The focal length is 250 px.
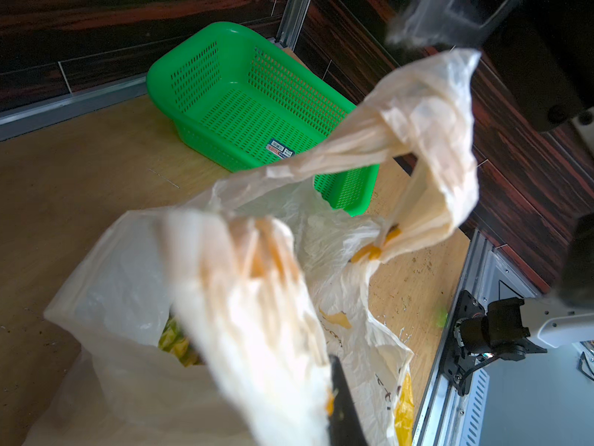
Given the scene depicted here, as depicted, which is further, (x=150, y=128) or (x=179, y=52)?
(x=150, y=128)

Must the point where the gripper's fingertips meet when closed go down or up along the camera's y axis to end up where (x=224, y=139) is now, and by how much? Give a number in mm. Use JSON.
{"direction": "up", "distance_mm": 162}

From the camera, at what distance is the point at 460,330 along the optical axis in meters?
0.478

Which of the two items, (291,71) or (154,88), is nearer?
(154,88)

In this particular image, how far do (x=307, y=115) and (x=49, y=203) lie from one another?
0.438 m

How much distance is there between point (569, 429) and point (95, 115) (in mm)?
1099

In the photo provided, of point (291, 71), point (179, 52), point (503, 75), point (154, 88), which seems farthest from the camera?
point (291, 71)

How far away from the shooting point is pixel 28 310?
0.304 metres

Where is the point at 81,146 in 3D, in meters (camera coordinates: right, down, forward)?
(-0.307, -0.102, 0.394)

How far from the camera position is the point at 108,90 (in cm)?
44.2

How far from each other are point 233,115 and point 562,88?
498mm

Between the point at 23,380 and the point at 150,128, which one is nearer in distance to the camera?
the point at 23,380

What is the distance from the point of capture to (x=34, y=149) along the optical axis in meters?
0.372

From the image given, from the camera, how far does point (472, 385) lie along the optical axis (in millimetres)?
459

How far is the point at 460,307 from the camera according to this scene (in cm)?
52.2

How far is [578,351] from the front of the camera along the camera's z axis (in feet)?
2.010

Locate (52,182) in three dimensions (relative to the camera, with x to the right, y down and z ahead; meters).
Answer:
(-0.320, -0.049, 0.364)

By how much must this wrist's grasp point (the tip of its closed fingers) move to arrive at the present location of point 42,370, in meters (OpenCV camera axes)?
(-0.273, 0.093, 0.193)

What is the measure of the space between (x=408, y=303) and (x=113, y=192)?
537mm

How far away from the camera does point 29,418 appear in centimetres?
27.1

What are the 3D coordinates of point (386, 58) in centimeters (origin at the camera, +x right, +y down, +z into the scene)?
(21.1, -35.7, 56.7)

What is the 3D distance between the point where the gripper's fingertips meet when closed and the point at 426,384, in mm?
466

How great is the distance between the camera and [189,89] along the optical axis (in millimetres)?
437

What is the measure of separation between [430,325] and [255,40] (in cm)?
62.3

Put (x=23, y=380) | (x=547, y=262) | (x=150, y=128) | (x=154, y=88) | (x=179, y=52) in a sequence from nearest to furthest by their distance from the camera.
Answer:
1. (x=23, y=380)
2. (x=154, y=88)
3. (x=179, y=52)
4. (x=150, y=128)
5. (x=547, y=262)

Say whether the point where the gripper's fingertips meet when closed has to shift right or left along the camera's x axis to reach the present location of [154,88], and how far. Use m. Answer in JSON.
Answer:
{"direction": "left", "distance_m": 0.200}

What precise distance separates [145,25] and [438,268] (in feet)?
2.314
